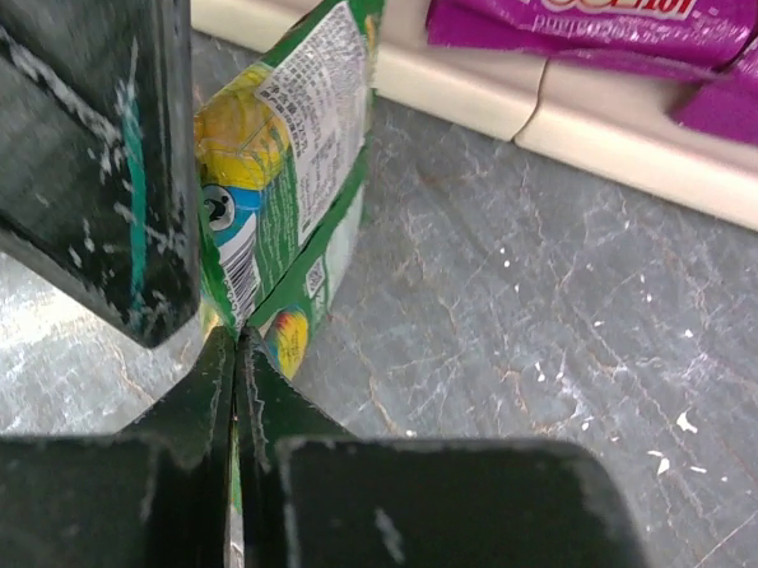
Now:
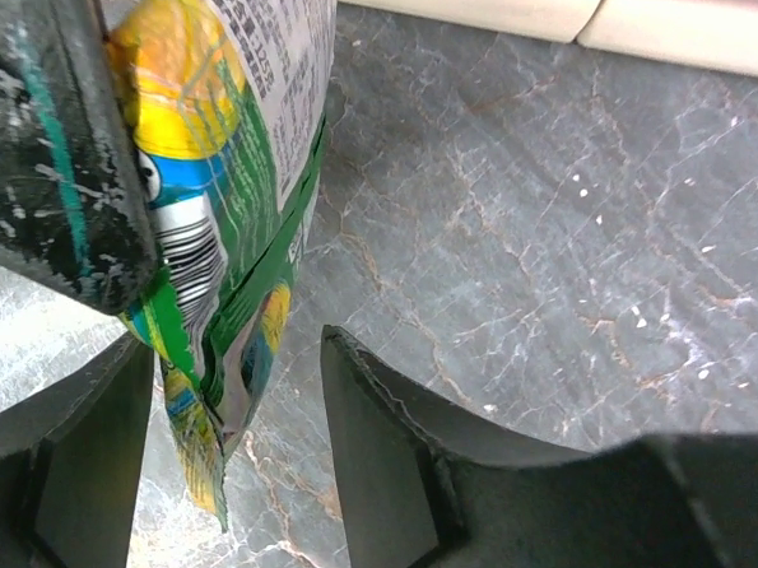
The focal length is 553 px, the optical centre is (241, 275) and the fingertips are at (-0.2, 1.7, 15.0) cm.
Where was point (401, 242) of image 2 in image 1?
[354, 283]
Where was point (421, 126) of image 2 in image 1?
[382, 189]
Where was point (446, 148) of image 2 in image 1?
[400, 210]
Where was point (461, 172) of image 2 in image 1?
[410, 232]
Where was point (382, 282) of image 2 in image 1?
[334, 314]
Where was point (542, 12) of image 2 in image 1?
[488, 114]
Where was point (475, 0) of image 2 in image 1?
[437, 96]
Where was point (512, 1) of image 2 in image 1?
[466, 102]
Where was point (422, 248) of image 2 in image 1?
[370, 291]
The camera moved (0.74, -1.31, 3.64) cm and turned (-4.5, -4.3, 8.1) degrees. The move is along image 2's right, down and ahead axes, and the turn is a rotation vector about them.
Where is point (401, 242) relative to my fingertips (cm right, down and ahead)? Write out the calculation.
Same point in image 1: (354, 283)
Lens distortion: small
Corrected for the turn = (354, 283) rotated by (4.5, 4.3, -8.1) degrees = (395, 220)
Parallax in y = 220 - 242 = -22 px
Pixels from centre = 220 - 275 = -55 px
Depth = (focal length * move down - pixels from centre * move ahead) / parallax = (553 * (-1.31) - (-55) * 3.64) / (-22) = (-724.43 - (-200.2)) / (-22) = -524.23 / (-22) = 23.8 cm
Right of the camera = (x - centre x) * depth / focal length = (401 - 241) * 23.8 / 553 = 6.9 cm
Down from the camera = (y - centre y) * depth / focal length = (242 - 275) * 23.8 / 553 = -1.4 cm
Offset = (right, down, depth) - fingertips = (6.9, -1.4, 23.8) - (-0.2, 1.7, 15.0) = (7.1, -3.1, 8.8) cm
Would closing now pinch that exact spot? no
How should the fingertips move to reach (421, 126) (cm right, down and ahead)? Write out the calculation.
Same point in image 1: (382, 189)
Lens distortion: small
Corrected for the turn = (382, 189) rotated by (4.5, 4.3, -8.1) degrees = (413, 119)
Parallax in x = 413 - 421 = -8 px, too small to triangulate
Estimated depth ~ 24.9 cm
Right of the camera = (x - centre x) * depth / focal length = (421 - 241) * 24.9 / 553 = 8.1 cm
Down from the camera = (y - centre y) * depth / focal length = (126 - 275) * 24.9 / 553 = -6.7 cm
Offset = (right, down, depth) - fingertips = (8.1, -6.7, 24.9) - (-0.2, 1.7, 15.0) = (8.3, -8.4, 9.9) cm
Would closing now pinch that exact spot? no
